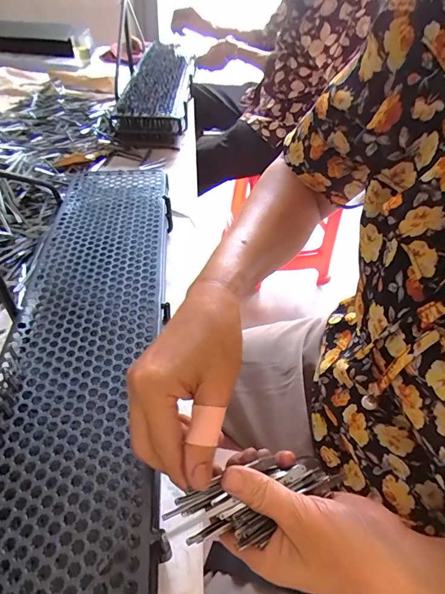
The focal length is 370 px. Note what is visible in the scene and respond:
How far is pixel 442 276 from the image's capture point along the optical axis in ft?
0.78

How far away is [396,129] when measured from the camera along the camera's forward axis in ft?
0.78

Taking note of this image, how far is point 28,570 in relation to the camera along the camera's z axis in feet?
0.73

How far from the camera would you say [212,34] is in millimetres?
1138

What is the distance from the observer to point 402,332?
248 millimetres

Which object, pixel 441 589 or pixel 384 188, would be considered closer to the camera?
pixel 441 589

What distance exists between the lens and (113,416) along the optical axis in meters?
0.29

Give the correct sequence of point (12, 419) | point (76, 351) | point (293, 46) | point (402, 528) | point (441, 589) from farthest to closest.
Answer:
point (293, 46)
point (76, 351)
point (12, 419)
point (402, 528)
point (441, 589)

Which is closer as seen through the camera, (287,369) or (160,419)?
(160,419)

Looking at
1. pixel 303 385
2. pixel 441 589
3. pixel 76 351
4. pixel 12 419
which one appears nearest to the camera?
pixel 441 589

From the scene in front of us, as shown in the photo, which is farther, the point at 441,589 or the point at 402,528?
the point at 402,528

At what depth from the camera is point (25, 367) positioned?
12.72 inches

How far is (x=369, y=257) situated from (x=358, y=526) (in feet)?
0.60

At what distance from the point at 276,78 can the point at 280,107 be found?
3.90 inches

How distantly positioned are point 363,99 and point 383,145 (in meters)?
0.05

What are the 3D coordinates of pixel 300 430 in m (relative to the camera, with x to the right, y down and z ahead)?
(0.083, 0.142, 0.392)

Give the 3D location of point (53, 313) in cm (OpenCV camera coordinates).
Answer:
(-17.1, 1.6, 37.3)

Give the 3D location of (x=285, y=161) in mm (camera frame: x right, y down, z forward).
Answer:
(64, -137, 373)

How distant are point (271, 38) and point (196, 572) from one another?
140.8 centimetres

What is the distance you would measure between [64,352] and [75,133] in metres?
0.68

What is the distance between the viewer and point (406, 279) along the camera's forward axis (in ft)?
0.83

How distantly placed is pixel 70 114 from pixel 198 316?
90.2cm

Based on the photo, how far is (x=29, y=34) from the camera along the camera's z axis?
49.10 inches
